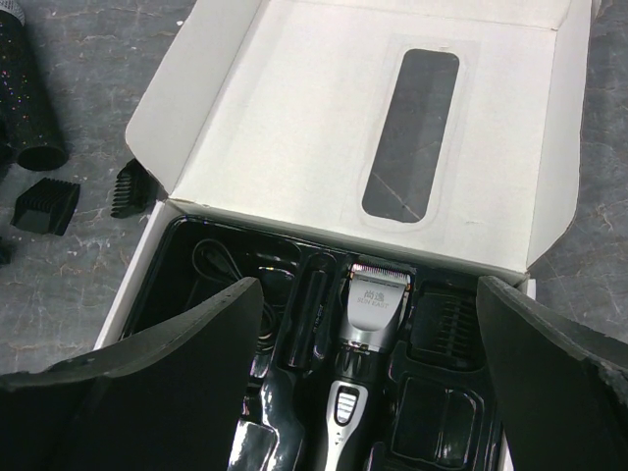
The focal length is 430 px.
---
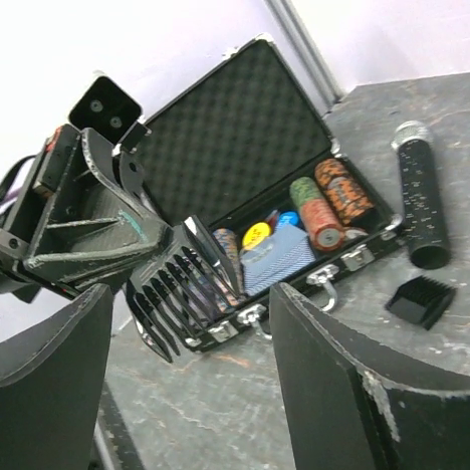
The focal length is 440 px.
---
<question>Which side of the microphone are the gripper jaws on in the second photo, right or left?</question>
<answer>left</answer>
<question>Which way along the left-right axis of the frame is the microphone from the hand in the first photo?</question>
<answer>left</answer>
